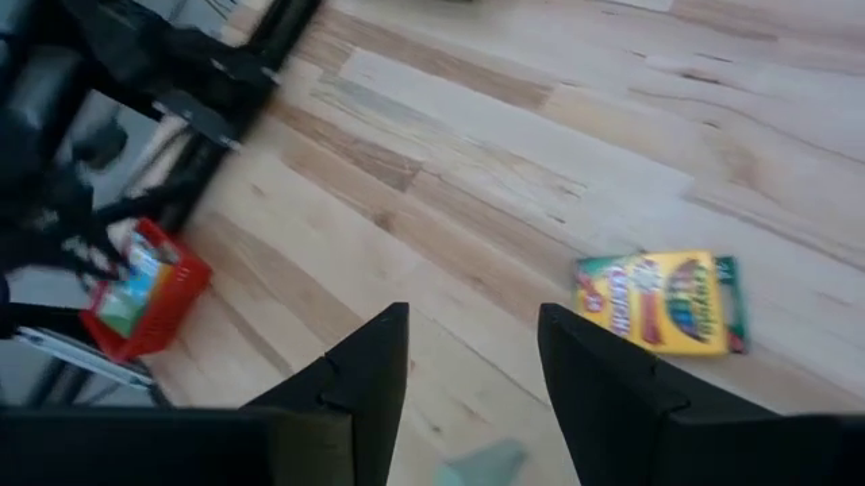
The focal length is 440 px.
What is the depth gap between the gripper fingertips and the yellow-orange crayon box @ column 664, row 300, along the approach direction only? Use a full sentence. The forward offset of the yellow-orange crayon box @ column 664, row 300 from the gripper's fingertips along the gripper's axis is 18.5 cm.
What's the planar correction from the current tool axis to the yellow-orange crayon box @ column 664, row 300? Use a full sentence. To line the gripper up with the yellow-orange crayon box @ column 664, row 300 in its own frame, it should move 15.5 cm to the right and 9.2 cm down.
